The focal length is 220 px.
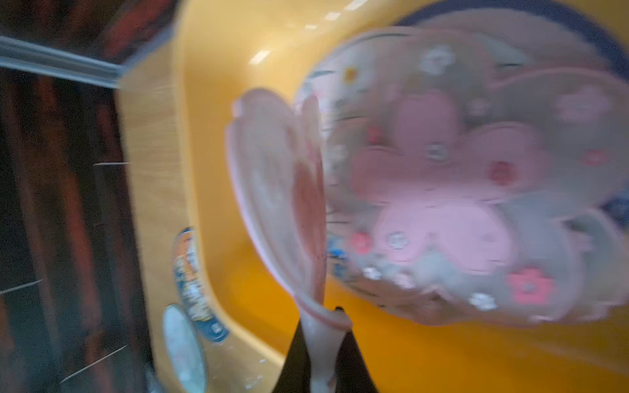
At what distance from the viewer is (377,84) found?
0.504ft

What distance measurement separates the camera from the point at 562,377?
0.113 meters

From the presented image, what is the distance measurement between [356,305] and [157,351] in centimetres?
62.2

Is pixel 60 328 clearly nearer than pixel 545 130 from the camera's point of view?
No

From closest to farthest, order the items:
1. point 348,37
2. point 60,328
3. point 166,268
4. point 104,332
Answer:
1. point 348,37
2. point 166,268
3. point 60,328
4. point 104,332

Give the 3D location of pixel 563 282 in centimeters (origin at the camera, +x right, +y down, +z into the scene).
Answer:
(12.6, 4.1, 11.2)

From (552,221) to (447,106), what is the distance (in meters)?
0.078

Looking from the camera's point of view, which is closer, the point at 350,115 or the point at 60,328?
the point at 350,115

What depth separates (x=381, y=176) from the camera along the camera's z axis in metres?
0.159

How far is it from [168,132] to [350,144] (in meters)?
0.331

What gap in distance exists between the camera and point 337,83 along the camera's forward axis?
0.170m

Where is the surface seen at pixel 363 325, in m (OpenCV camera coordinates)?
(0.035, 0.089, 0.163)

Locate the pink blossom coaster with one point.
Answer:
(279, 191)

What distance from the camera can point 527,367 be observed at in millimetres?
120

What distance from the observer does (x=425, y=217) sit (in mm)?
144

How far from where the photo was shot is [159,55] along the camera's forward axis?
34.8 centimetres

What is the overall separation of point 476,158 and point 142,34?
51.0cm

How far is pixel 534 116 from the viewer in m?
0.111
